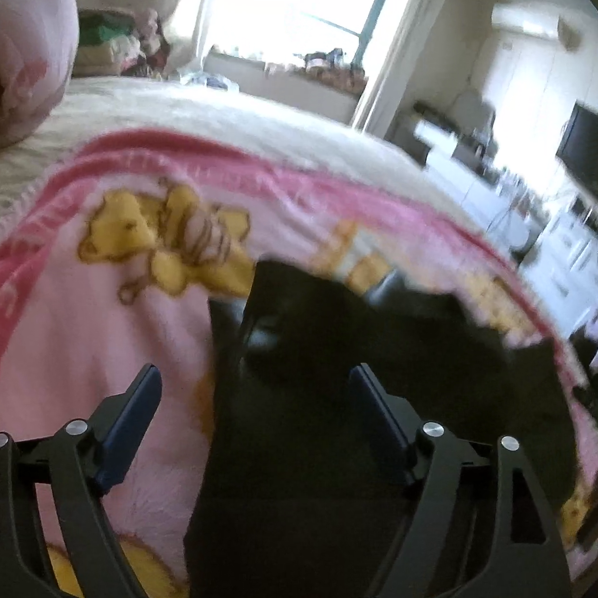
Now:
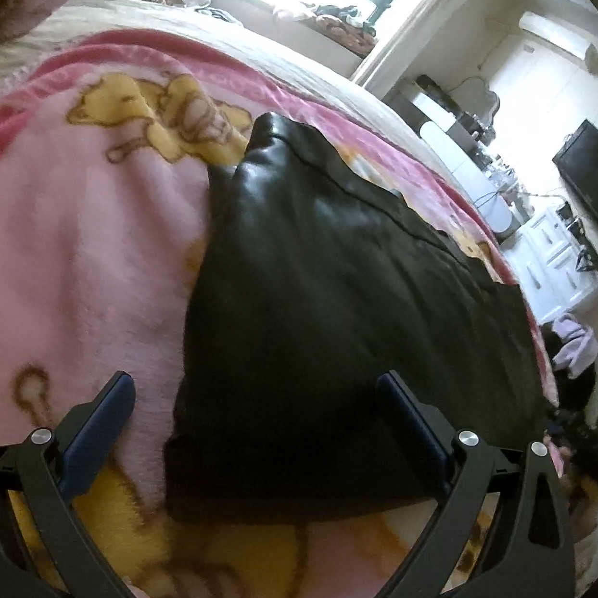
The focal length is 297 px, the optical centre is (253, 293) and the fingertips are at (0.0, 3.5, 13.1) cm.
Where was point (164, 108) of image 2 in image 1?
[165, 227]
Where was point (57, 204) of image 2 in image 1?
[83, 352]
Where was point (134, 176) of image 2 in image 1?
[145, 318]
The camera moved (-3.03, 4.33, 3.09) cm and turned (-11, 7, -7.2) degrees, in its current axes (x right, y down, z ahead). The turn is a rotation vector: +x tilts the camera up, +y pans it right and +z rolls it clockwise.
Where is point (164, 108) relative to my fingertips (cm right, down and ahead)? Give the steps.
In image 1: (165, 227)
Lens distortion: too large to triangulate
Depth ≈ 24.7 cm
Right of the camera ≈ -9.0 cm
Down from the camera ≈ -18.7 cm
Offset = (right, down, depth) − fingertips = (-9.0, -18.7, 24.7) − (0.0, 3.5, 13.1) = (-9.0, -22.2, 11.6) cm
Between the fingers? no
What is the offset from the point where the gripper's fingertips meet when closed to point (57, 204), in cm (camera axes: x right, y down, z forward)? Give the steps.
In image 1: (83, 352)
Lens distortion: too large to triangulate
Depth ≈ 13.9 cm
Right of the camera ≈ -11.4 cm
Down from the camera ≈ -5.2 cm
Offset = (right, down, depth) − fingertips = (-11.4, -5.2, 13.9) − (0.0, 3.5, 13.1) = (-11.4, -8.7, 0.8) cm
Between the fingers? no
